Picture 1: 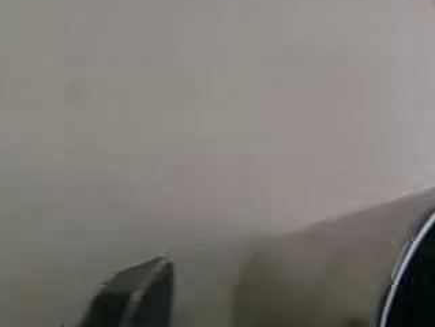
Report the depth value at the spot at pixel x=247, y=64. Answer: Approximately 161 mm.
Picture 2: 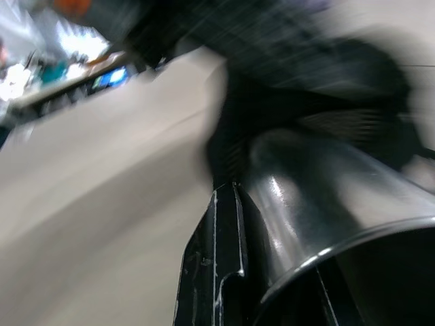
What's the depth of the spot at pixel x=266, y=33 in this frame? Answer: Approximately 82 mm.
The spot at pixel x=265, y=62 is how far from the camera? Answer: Approximately 87 mm.
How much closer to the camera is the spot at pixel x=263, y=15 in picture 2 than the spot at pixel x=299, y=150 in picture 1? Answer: 76 mm.
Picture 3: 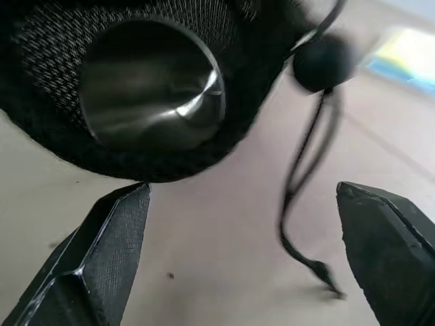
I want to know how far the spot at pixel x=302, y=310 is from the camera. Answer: Approximately 112 mm.
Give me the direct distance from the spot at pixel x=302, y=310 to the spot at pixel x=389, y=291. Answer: Approximately 54 mm.
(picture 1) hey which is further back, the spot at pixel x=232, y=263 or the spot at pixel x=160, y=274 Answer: The spot at pixel x=232, y=263.
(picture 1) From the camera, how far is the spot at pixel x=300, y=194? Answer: Approximately 153 mm.
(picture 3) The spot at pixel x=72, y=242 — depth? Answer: Approximately 62 mm.
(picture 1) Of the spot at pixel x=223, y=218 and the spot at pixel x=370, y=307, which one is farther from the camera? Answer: The spot at pixel x=223, y=218.
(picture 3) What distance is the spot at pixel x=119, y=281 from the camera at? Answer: Approximately 73 mm.
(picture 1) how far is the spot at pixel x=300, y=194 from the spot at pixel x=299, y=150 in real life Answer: Approximately 14 mm.
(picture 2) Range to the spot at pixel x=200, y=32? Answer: Approximately 89 mm.
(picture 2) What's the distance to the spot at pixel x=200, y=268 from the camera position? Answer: Approximately 61 mm.
